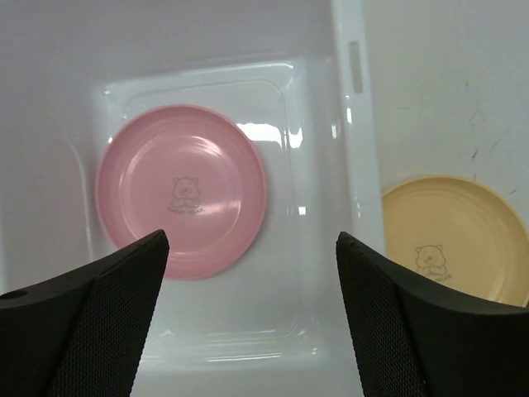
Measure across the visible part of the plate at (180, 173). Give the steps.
True span ≈ 19.8 cm
Opposite edges: (110, 145), (257, 234)
Apparent span = √((257 - 110)² + (234 - 145)²) = 172 px
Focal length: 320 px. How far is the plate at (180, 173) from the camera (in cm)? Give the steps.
Distance = focal length · true span / apparent span = 320 · 19.8 / 172 = 36.8 cm
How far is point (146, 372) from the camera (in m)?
0.40
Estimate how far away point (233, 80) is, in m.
0.38
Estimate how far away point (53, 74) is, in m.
0.34
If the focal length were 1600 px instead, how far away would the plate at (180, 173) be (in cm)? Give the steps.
Distance = focal length · true span / apparent span = 1600 · 19.8 / 172 = 184.2 cm
